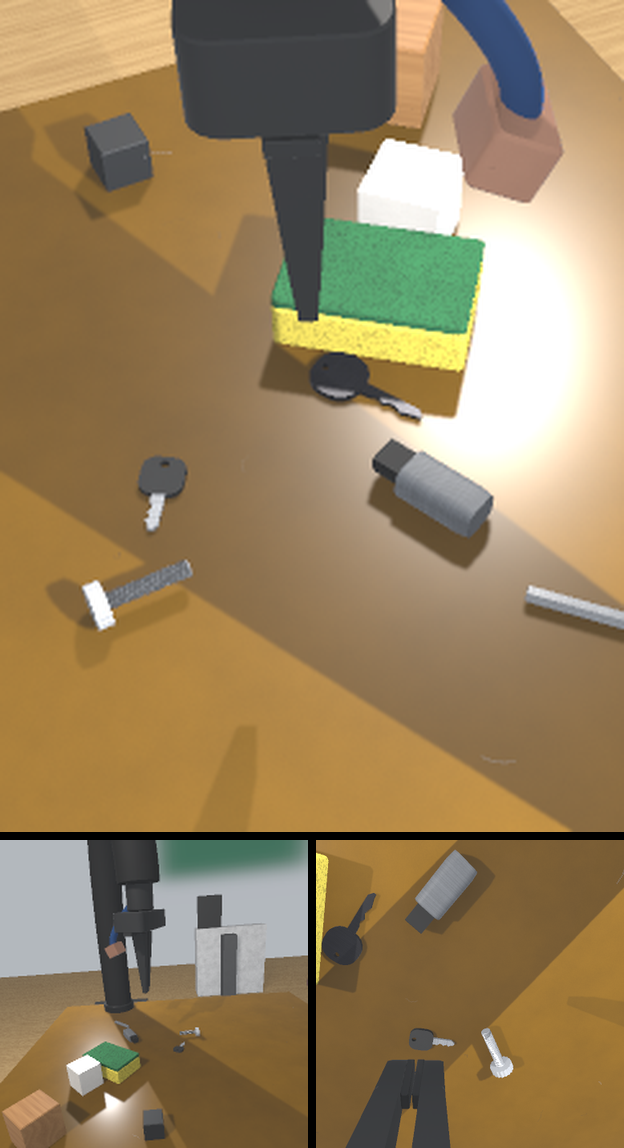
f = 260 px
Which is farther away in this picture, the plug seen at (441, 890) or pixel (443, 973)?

Pixel (443, 973) sits farther back.

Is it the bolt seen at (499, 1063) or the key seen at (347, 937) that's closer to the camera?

the key

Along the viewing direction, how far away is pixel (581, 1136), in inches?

It's 11.3 in away.

